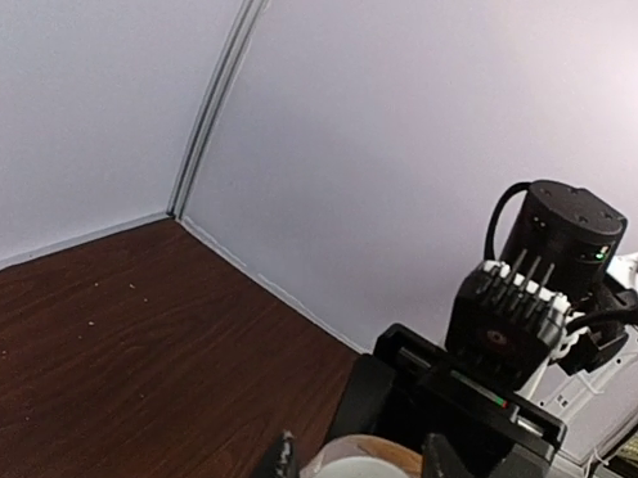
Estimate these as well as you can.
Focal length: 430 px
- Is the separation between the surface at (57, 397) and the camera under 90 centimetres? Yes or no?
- yes
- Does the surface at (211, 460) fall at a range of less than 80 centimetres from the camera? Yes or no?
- yes
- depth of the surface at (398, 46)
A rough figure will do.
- 66 centimetres
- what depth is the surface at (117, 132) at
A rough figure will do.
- 66 centimetres
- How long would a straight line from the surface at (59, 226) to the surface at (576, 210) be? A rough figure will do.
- 73 centimetres
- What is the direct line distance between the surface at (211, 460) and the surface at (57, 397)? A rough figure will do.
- 20 centimetres
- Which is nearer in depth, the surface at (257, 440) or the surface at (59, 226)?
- the surface at (257, 440)
